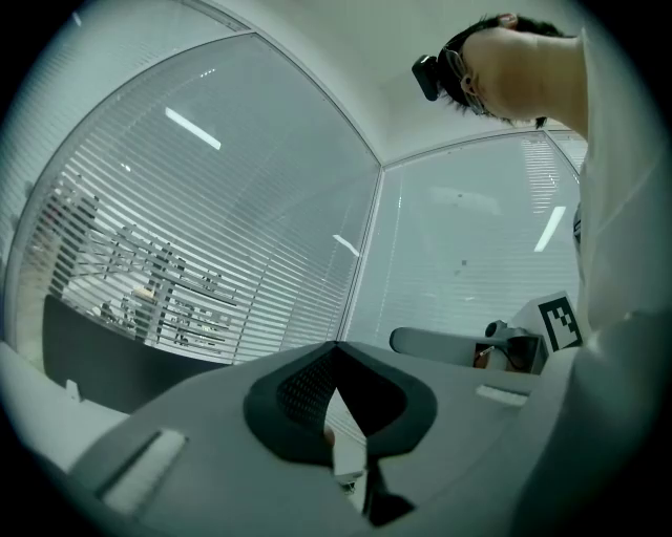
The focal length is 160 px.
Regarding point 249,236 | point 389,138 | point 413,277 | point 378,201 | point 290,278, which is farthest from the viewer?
point 389,138

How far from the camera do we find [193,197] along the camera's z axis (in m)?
0.32

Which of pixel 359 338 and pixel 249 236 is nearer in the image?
pixel 249 236

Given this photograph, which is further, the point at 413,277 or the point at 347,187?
the point at 347,187

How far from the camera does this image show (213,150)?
336mm

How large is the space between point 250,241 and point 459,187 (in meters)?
0.96

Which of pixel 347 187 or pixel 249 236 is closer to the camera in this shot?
pixel 249 236

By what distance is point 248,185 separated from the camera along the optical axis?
0.43m

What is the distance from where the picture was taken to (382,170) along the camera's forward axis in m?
1.02

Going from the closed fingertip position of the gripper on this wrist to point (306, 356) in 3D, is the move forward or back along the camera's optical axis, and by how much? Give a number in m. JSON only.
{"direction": "back", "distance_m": 0.026}

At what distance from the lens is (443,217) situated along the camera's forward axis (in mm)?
646

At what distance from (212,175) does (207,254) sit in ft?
0.74

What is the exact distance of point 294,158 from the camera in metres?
0.54

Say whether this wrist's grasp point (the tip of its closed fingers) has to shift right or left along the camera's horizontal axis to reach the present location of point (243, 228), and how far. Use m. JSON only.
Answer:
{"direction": "left", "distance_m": 0.279}

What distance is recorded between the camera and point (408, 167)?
2.955ft

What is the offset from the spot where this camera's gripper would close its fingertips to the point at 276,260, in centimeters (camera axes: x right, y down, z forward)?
(-20.0, -6.9, 40.1)

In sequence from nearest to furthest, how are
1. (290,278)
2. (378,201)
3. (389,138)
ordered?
(290,278), (378,201), (389,138)

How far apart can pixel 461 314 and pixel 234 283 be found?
76.2 cm

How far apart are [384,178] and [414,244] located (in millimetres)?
591

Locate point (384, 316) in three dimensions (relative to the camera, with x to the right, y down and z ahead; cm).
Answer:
(22.3, 22.6, 66.5)

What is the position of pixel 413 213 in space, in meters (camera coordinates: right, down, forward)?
(0.415, -0.274, 0.763)

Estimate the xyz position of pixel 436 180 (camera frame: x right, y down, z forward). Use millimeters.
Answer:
(569, -473, 736)

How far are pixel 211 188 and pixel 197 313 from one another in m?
0.34

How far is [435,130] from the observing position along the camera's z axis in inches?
34.26

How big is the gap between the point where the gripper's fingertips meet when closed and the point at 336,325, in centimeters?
65.1

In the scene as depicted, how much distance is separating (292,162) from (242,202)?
26.3 cm

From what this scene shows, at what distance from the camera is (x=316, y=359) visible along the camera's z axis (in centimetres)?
8.3
